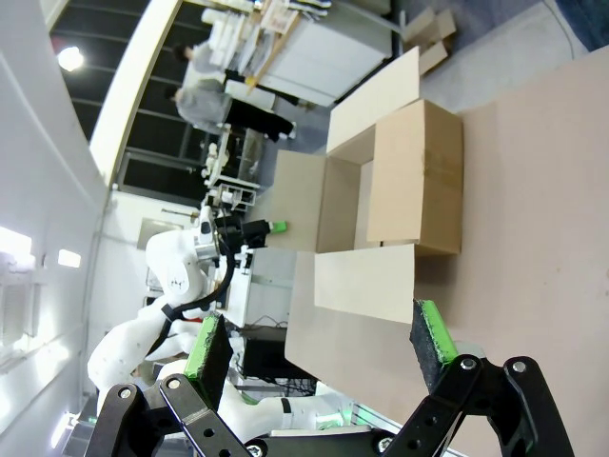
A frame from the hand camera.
**how far apart the surface at 162,31 and the surface at 24,156
Tell me briefly.**
Measured in 3D, the distance from the surface at 162,31 to the surface at 24,156 is 387 cm.

**how far apart the surface at 263,99 and the surface at 238,156
Tell me briefly.**
Measured in 3D, the distance from the surface at 263,99 to the surface at 238,156 is 94 cm.

**how far apart the surface at 132,36 and the surface at 371,269
Tell me briefly.**
Measured in 3D, the distance from the surface at 132,36 to the surface at 371,269 is 573 cm.

